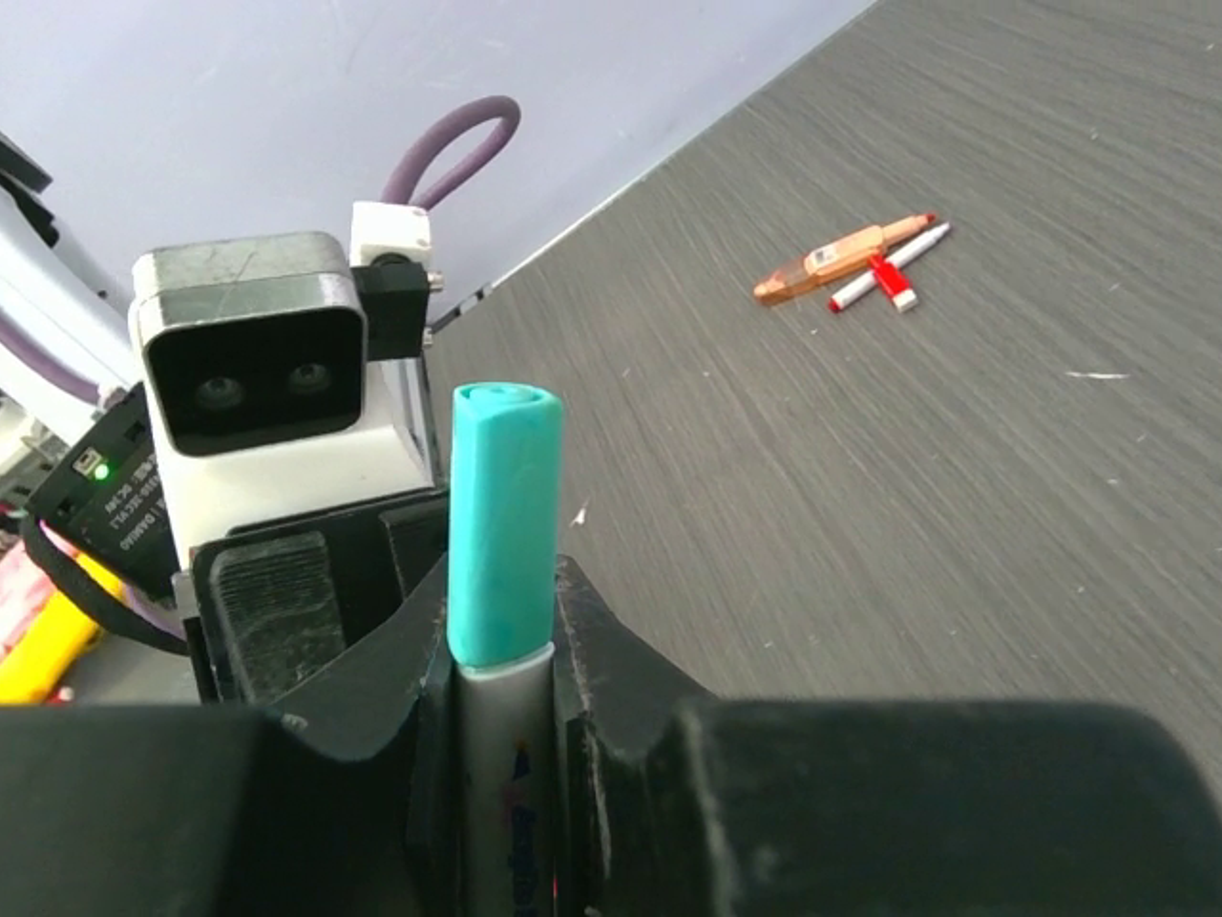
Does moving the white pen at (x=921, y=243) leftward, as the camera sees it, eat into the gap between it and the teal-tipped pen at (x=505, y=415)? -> yes
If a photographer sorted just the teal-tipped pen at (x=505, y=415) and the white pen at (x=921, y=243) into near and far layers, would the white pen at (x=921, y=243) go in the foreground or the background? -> the background
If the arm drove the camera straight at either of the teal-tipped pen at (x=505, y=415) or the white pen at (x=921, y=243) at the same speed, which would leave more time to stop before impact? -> the white pen
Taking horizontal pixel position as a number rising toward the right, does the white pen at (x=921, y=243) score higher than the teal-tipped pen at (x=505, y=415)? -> yes
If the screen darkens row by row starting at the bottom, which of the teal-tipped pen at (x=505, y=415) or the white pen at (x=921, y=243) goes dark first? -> the teal-tipped pen
